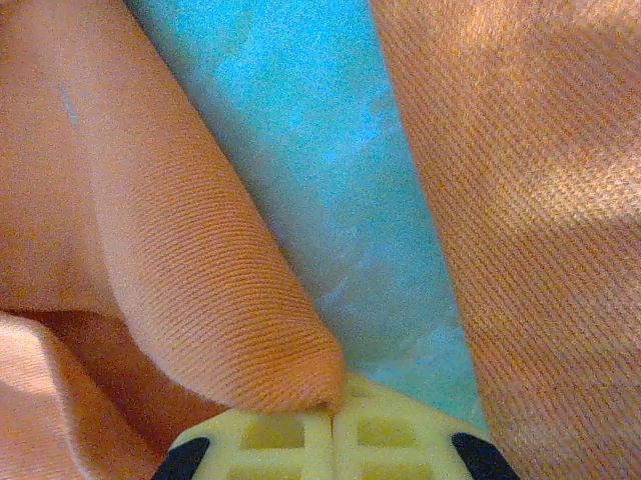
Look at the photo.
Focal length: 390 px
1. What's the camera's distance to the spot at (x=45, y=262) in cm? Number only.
14.1
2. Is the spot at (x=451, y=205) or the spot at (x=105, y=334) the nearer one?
spot at (x=451, y=205)
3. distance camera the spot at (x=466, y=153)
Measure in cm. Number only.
7.8
